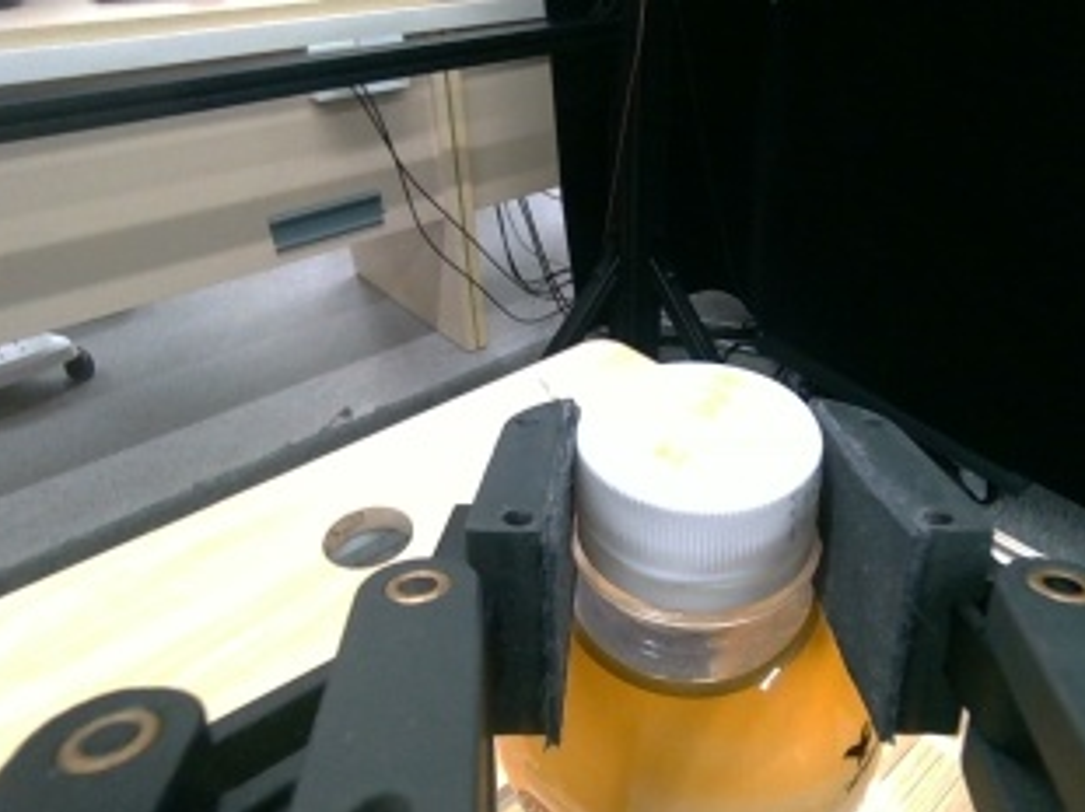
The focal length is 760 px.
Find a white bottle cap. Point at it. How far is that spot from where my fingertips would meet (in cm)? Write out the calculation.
Where the fingertips would meet: pixel (682, 463), depth ~ 11.2 cm
White bottle cap: pixel (701, 446), depth ~ 8.2 cm
Ahead = object depth - fingertip depth = 8.2 - 11.2 = -3.0 cm
Right of the fingertips ~ -0.1 cm
Down from the fingertips ~ -0.4 cm
Straight-line distance = sqrt(ahead**2 + right**2 + down**2) = sqrt((-3.0)**2 + (-0.1)**2 + (-0.4)**2) = 3.0 cm
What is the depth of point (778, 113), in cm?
135.4
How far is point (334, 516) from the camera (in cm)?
43.8
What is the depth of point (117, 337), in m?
1.773
